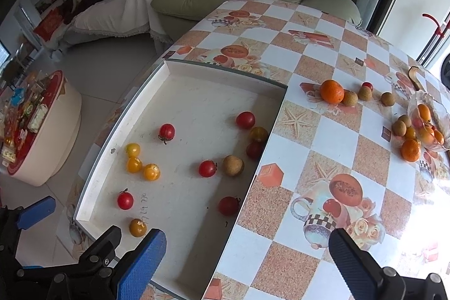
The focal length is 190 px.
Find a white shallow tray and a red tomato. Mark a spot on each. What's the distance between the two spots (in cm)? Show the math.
White shallow tray: pixel (201, 99), depth ~ 27.1 cm
Red tomato: pixel (245, 120), depth ~ 24.0 cm
Gap across the image ~ 8.0 cm
Depth gap = 27.1 - 24.0 = 3.1 cm
Total distance = sqrt(gap across the image**2 + depth gap**2) = sqrt(8.0**2 + 3.1**2) = 8.6 cm
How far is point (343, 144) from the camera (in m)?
0.253
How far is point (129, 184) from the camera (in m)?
0.233
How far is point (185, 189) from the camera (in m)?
0.230
